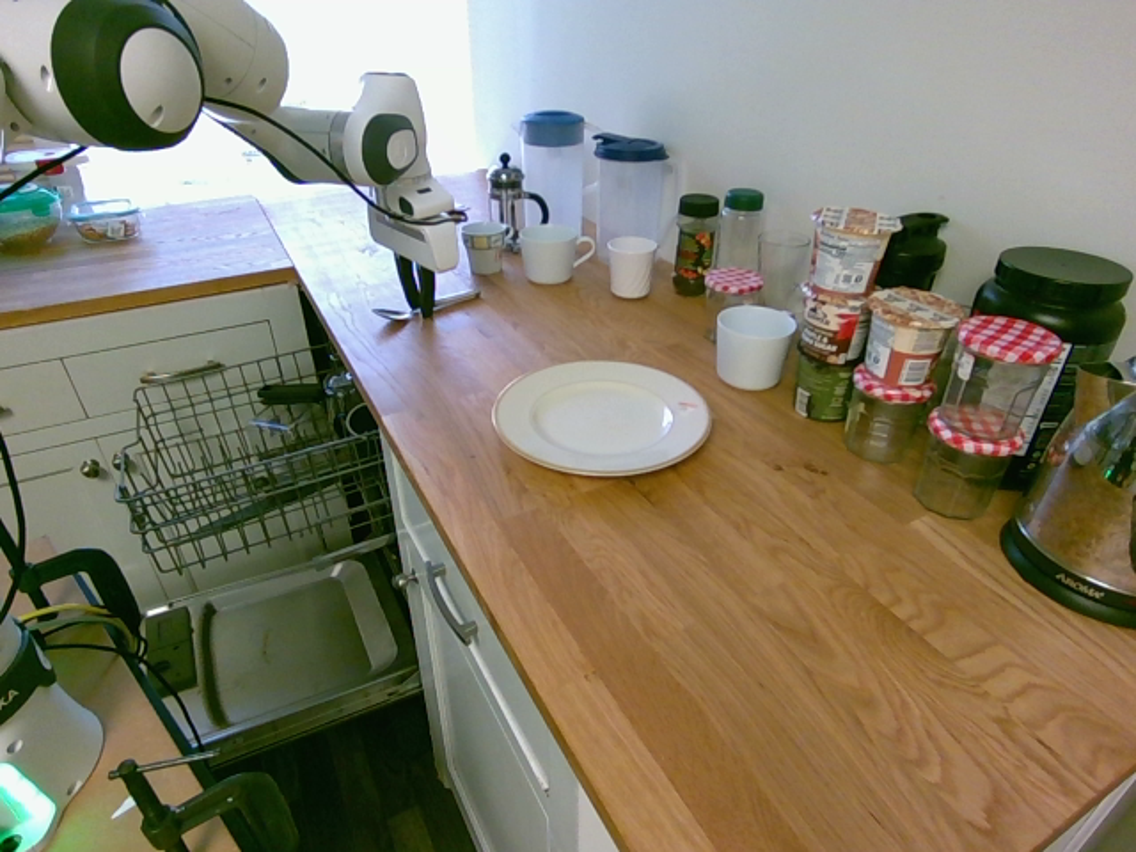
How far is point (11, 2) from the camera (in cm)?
46.9
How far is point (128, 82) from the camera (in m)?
0.471
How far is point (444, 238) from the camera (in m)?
0.967
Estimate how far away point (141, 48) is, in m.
0.472
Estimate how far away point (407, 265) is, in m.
1.078
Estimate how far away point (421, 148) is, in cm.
94.9
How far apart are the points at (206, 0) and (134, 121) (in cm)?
16.2
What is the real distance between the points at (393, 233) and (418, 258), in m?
0.071
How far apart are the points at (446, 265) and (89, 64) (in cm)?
54.5
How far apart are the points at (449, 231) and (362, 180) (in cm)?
14.2
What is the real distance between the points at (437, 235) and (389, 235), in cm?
13.4
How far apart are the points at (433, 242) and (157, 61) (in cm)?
48.8
